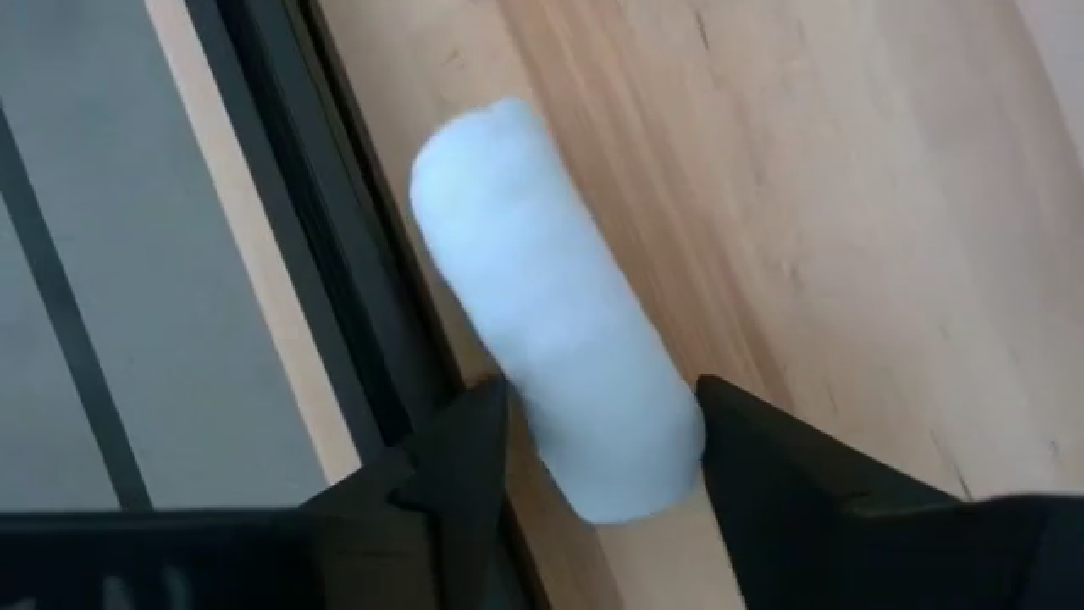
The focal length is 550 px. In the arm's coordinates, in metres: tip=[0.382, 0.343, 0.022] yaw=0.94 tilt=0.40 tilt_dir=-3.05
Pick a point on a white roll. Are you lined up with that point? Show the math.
White roll: at (554, 385)
Spot straight below the gripper: (597, 405)
Error right in the picture ≈ -0.004 m
Error up in the picture ≈ 0.007 m
Picture right, in the arm's axes = (cos(yaw), sin(yaw)) = (cos(0.94), sin(0.94)) = (0.590, 0.808)
Picture up, in the arm's axes = (-sin(yaw), cos(yaw)) = (-0.808, 0.590)
Move = error right × picture right + error up × picture up = -0.004 × (0.590, 0.808) + 0.007 × (-0.808, 0.590) = (-0.008, 0.001) m
New position = tip + move = (0.382, 0.343) + (-0.008, 0.001) = (0.374, 0.344) m
Distance to move = √((-0.008)² + 0.001²) = 0.008 m
Lined up (within 0.02 m)? 0.008 < 0.02, so yes
